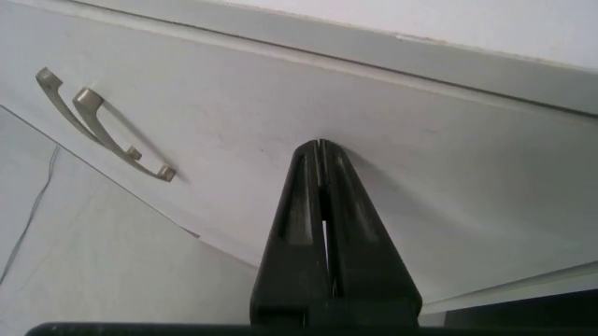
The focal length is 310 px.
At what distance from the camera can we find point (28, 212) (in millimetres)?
1099

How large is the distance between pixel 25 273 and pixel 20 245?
0.107m

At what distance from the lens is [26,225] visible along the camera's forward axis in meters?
1.074

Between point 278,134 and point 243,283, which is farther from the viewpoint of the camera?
point 243,283

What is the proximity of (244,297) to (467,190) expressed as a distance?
0.823m

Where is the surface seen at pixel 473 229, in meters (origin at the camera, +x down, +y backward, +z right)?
(0.041, -0.195, 0.114)

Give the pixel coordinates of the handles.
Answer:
(96, 120)

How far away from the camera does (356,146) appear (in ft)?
0.565

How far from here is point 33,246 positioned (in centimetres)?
103.9

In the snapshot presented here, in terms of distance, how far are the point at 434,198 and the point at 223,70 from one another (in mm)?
144

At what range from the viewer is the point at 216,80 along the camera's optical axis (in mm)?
170

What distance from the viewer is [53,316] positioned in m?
0.933

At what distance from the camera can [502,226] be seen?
17.6 cm

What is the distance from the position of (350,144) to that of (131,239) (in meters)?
1.027

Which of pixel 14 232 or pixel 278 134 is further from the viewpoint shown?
pixel 14 232

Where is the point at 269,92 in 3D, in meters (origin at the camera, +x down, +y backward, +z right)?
(-0.038, -0.161, -0.014)

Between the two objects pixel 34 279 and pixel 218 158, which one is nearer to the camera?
pixel 218 158

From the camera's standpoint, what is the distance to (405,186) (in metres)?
0.187
